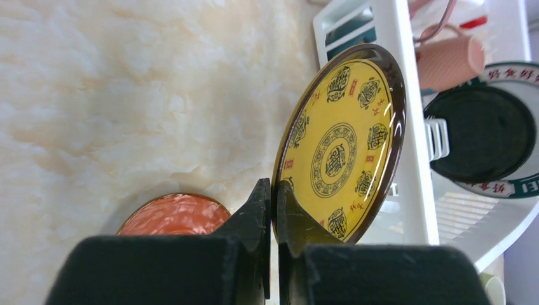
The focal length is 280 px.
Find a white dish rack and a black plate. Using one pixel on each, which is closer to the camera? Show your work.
White dish rack: at (433, 214), depth ≈ 24.3 cm
Black plate: at (491, 124), depth ≈ 39.9 cm
Comparison: 24.3 < 39.9
Answer: white dish rack
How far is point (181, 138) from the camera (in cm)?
27.3
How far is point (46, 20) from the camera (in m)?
0.220
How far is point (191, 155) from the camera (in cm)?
27.7
